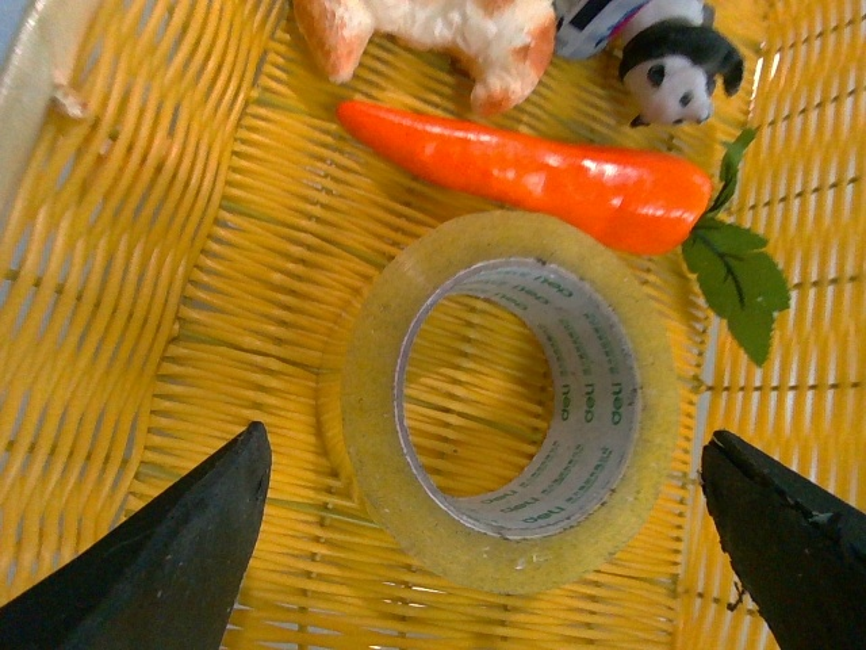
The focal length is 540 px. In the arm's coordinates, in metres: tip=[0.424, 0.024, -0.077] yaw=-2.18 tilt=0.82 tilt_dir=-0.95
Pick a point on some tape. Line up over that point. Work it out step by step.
Tape: pixel (363, 405)
Spot straight below the gripper: (407, 449)
Error right in the image ≈ -0.012 m
Error up in the image ≈ 0.011 m
Image right, in the arm's axes = (cos(yaw), sin(yaw)) = (cos(-2.18), sin(-2.18)) = (-0.572, -0.820)
Image up, in the arm's axes = (-sin(yaw), cos(yaw)) = (0.820, -0.572)
Move = error right * image right + error up * image up = -0.012 * (-0.572, -0.820) + 0.011 * (0.820, -0.572) = (0.016, 0.004) m
Target = tip + move = (0.424, 0.024) + (0.016, 0.004) = (0.440, 0.028) m
Distance to move = sqrt(0.016^2 + 0.004^2) = 0.016 m
Lined up before moving (within 0.02 m)? 0.016 < 0.02, so yes
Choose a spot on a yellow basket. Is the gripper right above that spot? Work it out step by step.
Yellow basket: pixel (134, 271)
Spot straight below the gripper: (407, 449)
Error right in the image ≈ -0.073 m
Error up in the image ≈ 0.047 m
Image right, in the arm's axes = (cos(yaw), sin(yaw)) = (cos(-2.18), sin(-2.18)) = (-0.572, -0.820)
Image up, in the arm's axes = (-sin(yaw), cos(yaw)) = (0.820, -0.572)
Move = error right * image right + error up * image up = -0.073 * (-0.572, -0.820) + 0.047 * (0.820, -0.572) = (0.080, 0.033) m
Target = tip + move = (0.424, 0.024) + (0.080, 0.033) = (0.504, 0.057) m
Distance to move = sqrt(0.080^2 + 0.033^2) = 0.087 m
Lined up (within 0.02 m)? 0.087 >= 0.02, so no
